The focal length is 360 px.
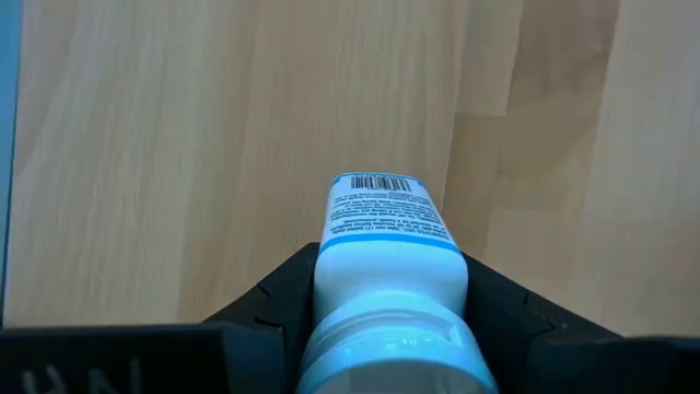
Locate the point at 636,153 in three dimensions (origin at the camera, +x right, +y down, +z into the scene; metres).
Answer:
(0.148, -0.024, 0.182)

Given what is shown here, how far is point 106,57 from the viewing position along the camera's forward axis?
162 mm

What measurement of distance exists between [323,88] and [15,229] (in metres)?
0.165

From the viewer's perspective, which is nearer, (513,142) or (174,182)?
(174,182)

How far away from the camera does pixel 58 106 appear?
16.6 centimetres

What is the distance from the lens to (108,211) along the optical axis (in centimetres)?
16.6

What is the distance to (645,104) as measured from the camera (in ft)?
0.593

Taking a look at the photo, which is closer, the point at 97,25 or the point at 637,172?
the point at 97,25

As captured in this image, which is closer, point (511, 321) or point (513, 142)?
point (511, 321)

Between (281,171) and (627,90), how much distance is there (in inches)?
7.11

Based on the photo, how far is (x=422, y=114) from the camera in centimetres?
14.5

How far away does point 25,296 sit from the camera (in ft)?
0.559

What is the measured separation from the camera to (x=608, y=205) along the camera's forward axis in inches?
7.28

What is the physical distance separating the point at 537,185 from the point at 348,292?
5.93 inches

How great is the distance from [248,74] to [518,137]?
5.46 inches

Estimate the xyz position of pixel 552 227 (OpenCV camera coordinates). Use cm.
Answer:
(10.7, 1.4, 18.7)

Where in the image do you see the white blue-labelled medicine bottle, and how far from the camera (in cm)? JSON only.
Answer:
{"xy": [385, 273], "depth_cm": 7.8}

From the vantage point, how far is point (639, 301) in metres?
0.186
